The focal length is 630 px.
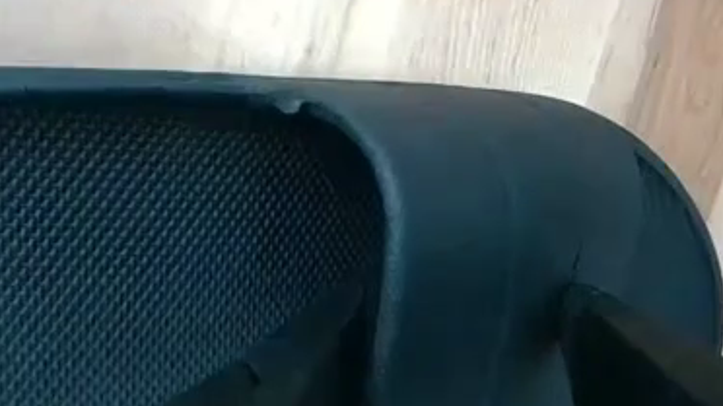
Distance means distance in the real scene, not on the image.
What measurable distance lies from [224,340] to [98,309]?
2.4 cm

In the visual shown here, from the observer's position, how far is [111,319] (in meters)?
0.12

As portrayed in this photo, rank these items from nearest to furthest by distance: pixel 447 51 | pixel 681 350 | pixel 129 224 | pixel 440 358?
1. pixel 681 350
2. pixel 440 358
3. pixel 129 224
4. pixel 447 51

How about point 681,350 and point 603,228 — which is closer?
point 681,350

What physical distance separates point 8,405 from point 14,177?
0.139 feet

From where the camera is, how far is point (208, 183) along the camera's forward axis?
0.390 feet

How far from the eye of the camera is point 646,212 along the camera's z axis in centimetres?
13.9

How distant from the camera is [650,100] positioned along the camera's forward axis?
6.32 inches

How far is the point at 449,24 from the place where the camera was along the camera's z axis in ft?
0.46

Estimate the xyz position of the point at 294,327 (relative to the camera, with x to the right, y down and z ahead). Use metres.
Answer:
(-0.009, 0.016, 0.084)

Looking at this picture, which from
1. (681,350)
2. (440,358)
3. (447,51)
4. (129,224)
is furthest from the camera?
(447,51)

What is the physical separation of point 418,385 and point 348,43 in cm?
7.5

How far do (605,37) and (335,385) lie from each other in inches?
4.64

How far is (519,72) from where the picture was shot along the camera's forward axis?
148 mm

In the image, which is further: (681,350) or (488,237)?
(488,237)

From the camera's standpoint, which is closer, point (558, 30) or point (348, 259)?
point (348, 259)

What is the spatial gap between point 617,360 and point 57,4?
0.11m

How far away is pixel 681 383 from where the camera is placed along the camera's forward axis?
6.6cm

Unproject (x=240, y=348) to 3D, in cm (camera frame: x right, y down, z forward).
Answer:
(-2.4, 2.9, 12.8)

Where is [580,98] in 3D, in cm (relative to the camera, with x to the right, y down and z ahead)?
(5.5, -2.6, 15.4)

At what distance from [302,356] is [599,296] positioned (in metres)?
0.05

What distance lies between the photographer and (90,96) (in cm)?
10.8

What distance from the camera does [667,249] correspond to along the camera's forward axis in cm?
14.4
